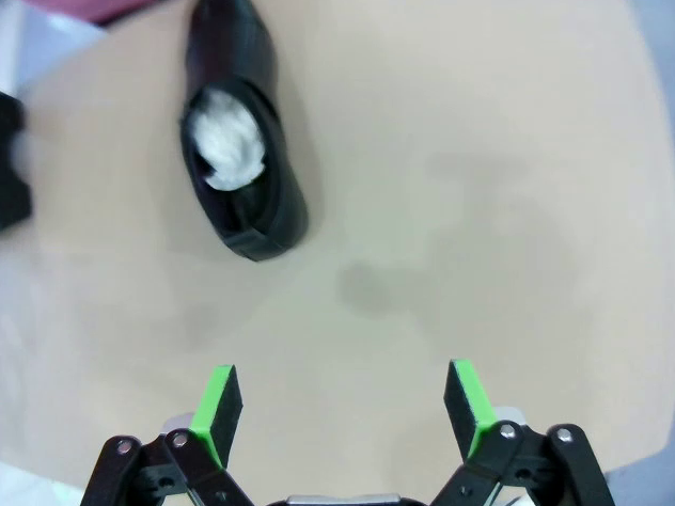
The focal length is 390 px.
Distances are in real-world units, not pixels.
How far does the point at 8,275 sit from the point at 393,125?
53.3cm

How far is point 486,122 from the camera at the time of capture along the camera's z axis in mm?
307

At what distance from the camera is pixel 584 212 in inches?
11.85

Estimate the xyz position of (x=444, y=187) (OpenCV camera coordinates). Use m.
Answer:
(0.091, -0.056, 0.318)

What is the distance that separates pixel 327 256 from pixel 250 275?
7.4 centimetres

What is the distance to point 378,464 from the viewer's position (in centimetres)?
34.9

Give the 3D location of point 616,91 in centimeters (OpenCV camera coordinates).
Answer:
(26.9, -15.8, 28.3)

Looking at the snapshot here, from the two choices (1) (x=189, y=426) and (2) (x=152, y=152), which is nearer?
(1) (x=189, y=426)

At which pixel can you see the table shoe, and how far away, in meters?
(276, 216), 0.254 meters

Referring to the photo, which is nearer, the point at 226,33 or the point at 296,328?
the point at 226,33

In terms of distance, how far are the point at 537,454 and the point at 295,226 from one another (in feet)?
0.79

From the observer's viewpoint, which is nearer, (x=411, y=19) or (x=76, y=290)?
(x=411, y=19)

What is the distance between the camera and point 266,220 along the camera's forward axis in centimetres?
25.0

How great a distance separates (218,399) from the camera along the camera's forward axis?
4.51 inches

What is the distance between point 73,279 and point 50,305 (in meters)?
0.06

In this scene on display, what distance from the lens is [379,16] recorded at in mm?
310

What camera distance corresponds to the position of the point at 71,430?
40.8 cm

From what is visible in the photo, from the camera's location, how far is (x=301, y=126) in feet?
1.08
